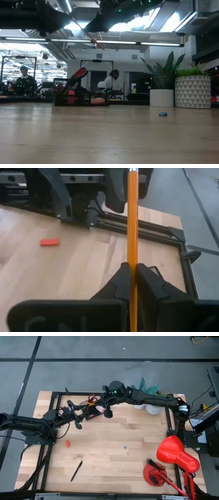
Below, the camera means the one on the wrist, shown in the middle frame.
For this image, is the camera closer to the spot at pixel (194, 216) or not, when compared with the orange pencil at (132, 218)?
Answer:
No
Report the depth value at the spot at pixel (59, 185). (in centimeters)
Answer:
About 15.9 cm
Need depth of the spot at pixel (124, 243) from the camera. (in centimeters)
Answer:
About 47.8 cm
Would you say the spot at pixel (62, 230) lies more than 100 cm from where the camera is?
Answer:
No
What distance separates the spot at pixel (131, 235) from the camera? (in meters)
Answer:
About 0.104 m
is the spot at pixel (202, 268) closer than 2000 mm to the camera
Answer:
Yes
